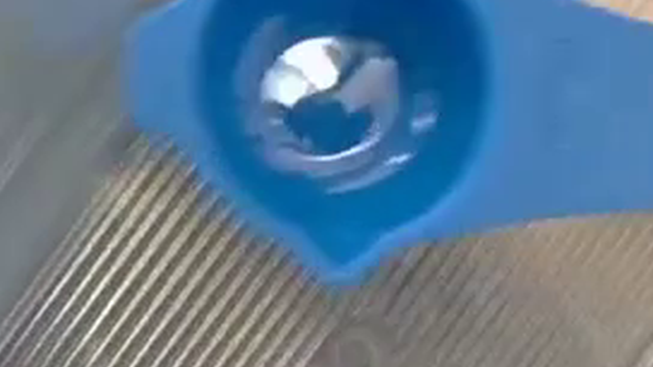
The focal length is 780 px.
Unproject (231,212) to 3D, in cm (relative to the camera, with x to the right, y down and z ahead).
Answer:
(-1.8, 0.6, 15.4)

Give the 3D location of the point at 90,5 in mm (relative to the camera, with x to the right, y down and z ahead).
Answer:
(-42, -31, 148)

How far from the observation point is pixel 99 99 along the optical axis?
0.149 metres

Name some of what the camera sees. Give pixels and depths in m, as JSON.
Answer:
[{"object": "blue cup", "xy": [320, 73], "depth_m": 0.145}]

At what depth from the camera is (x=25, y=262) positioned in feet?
0.492

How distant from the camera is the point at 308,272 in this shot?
157mm

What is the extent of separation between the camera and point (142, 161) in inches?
5.96

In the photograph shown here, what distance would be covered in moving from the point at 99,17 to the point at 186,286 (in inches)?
2.04

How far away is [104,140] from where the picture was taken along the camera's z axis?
15.0 cm

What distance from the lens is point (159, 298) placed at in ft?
0.502

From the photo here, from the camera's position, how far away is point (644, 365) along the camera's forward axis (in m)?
0.167

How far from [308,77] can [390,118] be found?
1.6 cm

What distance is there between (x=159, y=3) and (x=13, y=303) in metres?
0.063

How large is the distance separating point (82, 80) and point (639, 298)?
123 millimetres

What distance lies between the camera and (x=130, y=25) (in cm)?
14.8
